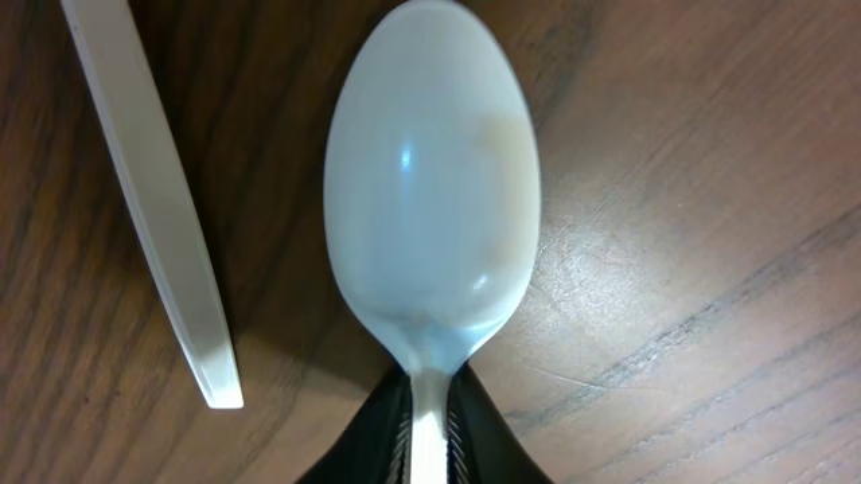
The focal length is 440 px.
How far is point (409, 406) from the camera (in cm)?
8.6
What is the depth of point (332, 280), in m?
0.084
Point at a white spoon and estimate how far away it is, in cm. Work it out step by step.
Location: (432, 183)
Edge pixels: (327, 241), (536, 241)
Apparent size = 536 - 327 = 209 px
Actual size ≈ 3.6 cm
Distance = focal length · actual size / apparent size = 440 · 3.6 / 209 = 7.6 cm
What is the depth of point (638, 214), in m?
0.078
